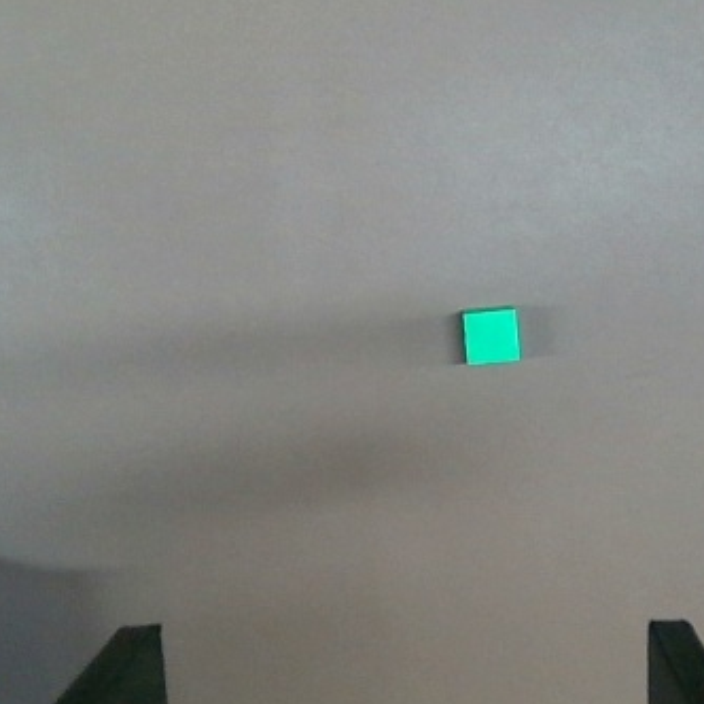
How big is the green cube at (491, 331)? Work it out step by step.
Real span ≈ 3.8 cm
Edge pixels: (489, 307), (494, 362)
Span in pixels = sqrt((494 - 489)^2 + (362 - 307)^2) = 55 px
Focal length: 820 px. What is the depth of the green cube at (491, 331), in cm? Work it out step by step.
Depth = focal length * real span / span in pixels = 820 * 3.8 / 55 = 56.7 cm
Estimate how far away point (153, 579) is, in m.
0.614
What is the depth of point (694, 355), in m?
0.581
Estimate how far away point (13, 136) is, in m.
0.569
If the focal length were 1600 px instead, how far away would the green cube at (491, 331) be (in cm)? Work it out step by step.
Depth = focal length * real span / span in pixels = 1600 * 3.8 / 55 = 110.5 cm
